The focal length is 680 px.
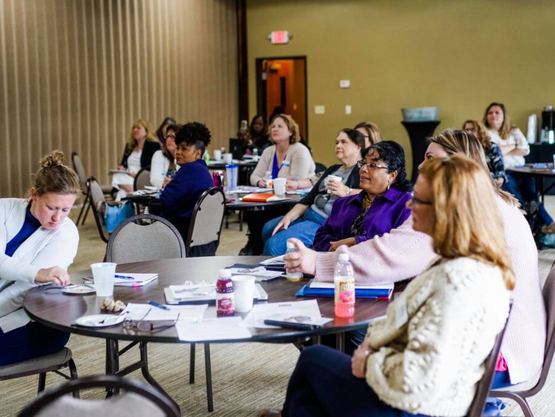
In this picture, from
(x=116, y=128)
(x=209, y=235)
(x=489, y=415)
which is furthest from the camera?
(x=116, y=128)

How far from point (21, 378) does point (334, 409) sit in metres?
2.06

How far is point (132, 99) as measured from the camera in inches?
412

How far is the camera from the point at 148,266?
276 cm

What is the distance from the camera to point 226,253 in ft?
20.9

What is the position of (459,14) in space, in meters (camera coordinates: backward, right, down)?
(-11.51, 3.08, -3.27)

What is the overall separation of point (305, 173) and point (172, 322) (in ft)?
12.7

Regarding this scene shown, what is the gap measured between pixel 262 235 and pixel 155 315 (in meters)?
2.94

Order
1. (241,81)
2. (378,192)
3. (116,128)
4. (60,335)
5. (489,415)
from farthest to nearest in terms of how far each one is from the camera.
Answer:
(241,81) → (116,128) → (378,192) → (60,335) → (489,415)

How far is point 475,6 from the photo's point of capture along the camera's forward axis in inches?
448

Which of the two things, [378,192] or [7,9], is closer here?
[378,192]

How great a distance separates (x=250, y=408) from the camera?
2954 mm

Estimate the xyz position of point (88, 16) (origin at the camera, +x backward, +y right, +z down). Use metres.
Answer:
(-9.52, -2.66, -2.69)

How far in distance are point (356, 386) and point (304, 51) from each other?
1128 centimetres

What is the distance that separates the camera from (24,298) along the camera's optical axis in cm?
231

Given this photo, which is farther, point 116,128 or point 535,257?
point 116,128

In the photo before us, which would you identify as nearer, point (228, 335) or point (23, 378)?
point (228, 335)

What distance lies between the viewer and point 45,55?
8862 mm

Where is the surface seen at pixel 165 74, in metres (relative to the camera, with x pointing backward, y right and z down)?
(-11.08, -1.84, -2.19)

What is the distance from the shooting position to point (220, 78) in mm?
12569

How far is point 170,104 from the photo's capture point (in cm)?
1123

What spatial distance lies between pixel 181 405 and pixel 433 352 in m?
1.75

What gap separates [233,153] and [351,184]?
486 centimetres
